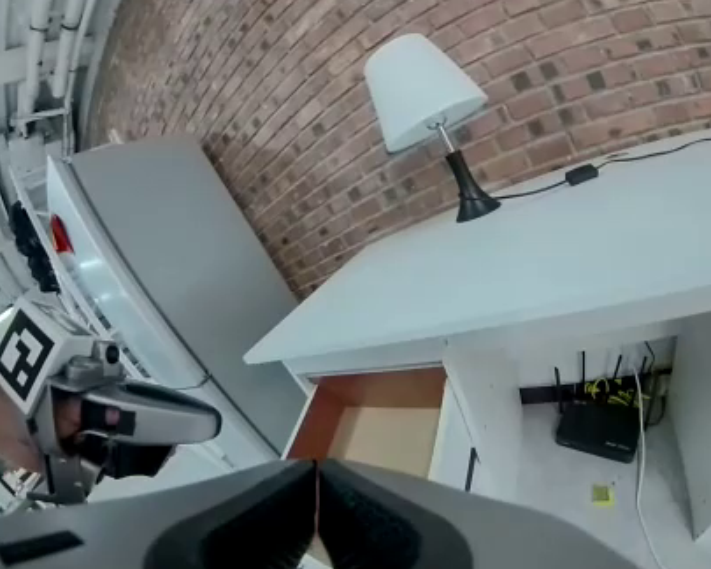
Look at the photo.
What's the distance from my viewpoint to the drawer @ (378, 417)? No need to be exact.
0.51 m
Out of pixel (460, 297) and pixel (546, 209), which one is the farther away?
Pixel (546, 209)
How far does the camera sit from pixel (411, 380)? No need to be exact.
0.41 m
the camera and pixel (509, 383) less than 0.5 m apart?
No
